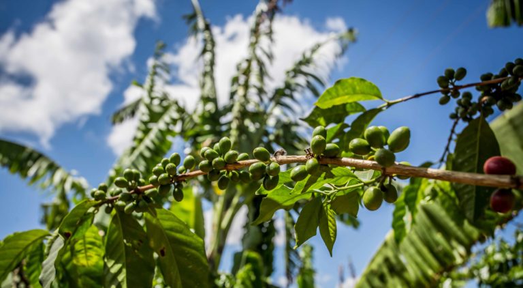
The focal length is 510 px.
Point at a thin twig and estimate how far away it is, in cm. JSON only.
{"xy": [449, 141], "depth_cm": 39.3}
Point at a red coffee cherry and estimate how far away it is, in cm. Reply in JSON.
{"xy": [499, 166], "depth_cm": 20.6}
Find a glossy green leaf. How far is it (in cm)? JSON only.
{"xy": [472, 162], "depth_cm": 36.8}
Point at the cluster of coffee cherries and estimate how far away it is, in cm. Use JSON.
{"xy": [379, 142], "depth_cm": 25.5}
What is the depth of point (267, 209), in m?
0.301
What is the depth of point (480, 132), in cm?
36.1
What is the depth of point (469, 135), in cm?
37.0
